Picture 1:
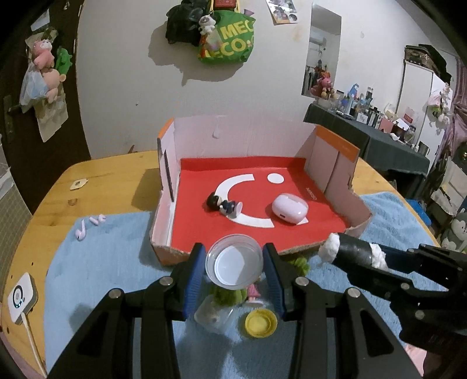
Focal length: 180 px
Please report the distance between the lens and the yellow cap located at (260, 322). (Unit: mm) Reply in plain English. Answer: I'd say 143 millimeters.
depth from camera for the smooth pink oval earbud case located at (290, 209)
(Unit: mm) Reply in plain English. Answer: It's 239 millimeters away.
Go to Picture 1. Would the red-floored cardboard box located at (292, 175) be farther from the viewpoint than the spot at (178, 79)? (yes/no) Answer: no
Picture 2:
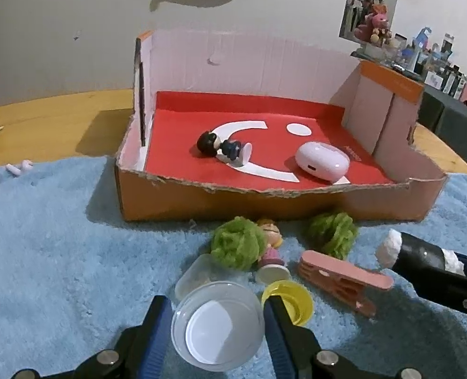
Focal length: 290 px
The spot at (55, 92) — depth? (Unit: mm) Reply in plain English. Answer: Around 1179 millimeters.
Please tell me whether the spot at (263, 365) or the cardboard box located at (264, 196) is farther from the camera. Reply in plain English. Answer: That's the cardboard box located at (264, 196).
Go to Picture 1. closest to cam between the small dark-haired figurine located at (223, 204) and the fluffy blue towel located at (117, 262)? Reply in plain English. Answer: The fluffy blue towel sits closer.
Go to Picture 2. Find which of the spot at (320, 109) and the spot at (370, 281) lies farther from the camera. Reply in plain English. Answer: The spot at (320, 109) sits farther back.
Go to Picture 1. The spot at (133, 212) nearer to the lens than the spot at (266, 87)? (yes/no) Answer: yes
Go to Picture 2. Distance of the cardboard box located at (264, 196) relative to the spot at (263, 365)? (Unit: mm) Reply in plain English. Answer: It comes to 98 millimeters.
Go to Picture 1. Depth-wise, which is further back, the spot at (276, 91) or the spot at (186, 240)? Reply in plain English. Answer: The spot at (276, 91) sits farther back.
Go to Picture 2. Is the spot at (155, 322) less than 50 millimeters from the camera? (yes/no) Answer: no
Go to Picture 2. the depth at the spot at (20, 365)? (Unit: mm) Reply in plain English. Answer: Looks like 101 millimeters.
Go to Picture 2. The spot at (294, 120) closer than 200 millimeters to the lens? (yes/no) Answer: no
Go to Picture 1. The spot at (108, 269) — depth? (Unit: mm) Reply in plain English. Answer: Somewhere near 172 millimeters.
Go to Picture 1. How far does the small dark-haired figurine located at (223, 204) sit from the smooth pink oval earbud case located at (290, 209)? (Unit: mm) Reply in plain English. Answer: It comes to 93 millimeters.
